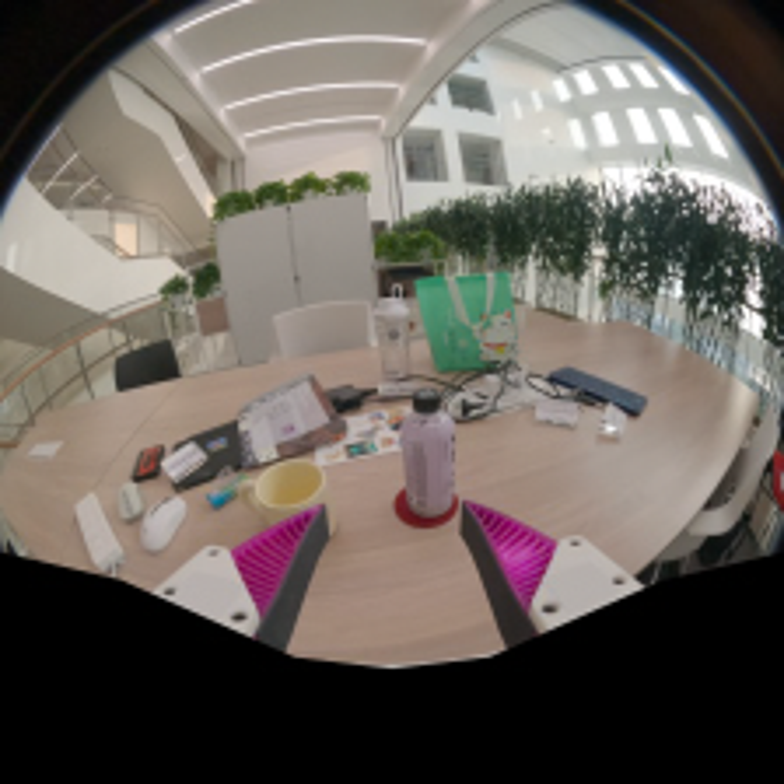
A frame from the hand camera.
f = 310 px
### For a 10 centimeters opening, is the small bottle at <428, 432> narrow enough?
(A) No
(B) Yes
(B)

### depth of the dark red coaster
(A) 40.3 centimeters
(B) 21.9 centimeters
(A)

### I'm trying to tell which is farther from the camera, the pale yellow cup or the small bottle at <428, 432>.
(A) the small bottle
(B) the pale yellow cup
(B)

